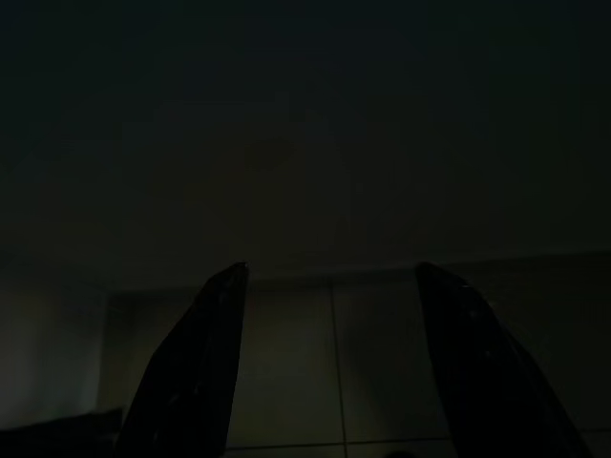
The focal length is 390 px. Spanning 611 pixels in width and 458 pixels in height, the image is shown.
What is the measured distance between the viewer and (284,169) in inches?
12.77

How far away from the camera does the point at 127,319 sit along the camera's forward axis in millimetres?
768

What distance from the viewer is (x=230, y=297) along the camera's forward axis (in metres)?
0.094

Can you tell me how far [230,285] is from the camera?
0.317 ft

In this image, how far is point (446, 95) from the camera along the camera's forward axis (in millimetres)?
249

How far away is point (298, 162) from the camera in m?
0.316

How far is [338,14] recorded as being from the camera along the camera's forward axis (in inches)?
7.27
